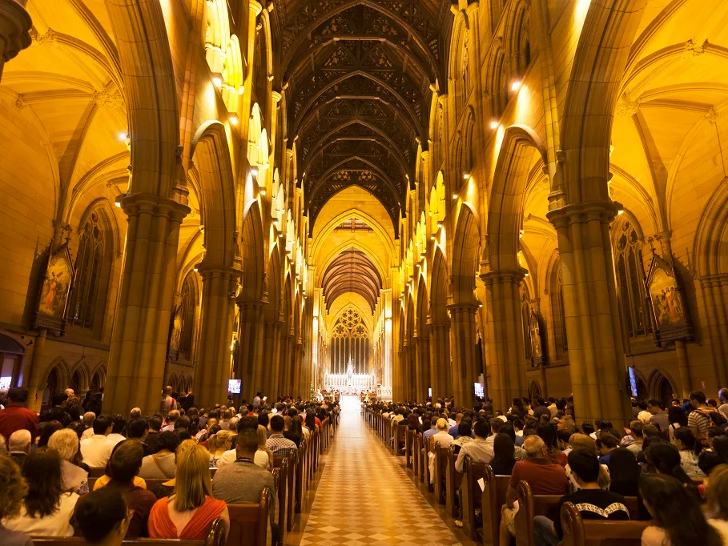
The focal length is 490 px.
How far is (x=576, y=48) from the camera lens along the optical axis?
8.09 m

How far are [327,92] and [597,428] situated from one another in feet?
84.4

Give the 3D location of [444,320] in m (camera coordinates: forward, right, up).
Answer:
(21.16, 3.48, -2.07)

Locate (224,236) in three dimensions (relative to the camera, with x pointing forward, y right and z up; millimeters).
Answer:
(12387, -3512, 920)

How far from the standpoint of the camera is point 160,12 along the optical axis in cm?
773

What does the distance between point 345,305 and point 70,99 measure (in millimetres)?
53243

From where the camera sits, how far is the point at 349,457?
484 inches

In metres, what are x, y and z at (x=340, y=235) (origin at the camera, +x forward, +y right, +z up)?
(43.35, -2.05, 3.30)

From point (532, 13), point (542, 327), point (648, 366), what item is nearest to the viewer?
point (532, 13)

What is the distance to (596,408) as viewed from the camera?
7.43m

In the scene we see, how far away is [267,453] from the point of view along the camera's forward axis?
16.5ft

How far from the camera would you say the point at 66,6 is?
35.5 feet

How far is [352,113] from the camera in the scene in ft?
102

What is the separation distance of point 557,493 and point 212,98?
32.5ft

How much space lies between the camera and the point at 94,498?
6.47 feet

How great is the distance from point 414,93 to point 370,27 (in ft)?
14.2

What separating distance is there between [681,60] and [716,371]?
27.7 feet

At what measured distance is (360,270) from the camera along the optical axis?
5745cm

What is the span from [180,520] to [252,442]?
48.4 inches

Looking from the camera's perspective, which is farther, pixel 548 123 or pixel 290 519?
pixel 548 123

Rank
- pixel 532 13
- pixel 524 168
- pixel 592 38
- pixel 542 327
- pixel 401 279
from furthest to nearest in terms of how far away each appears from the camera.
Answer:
1. pixel 401 279
2. pixel 542 327
3. pixel 524 168
4. pixel 532 13
5. pixel 592 38

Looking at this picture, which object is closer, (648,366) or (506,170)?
(506,170)
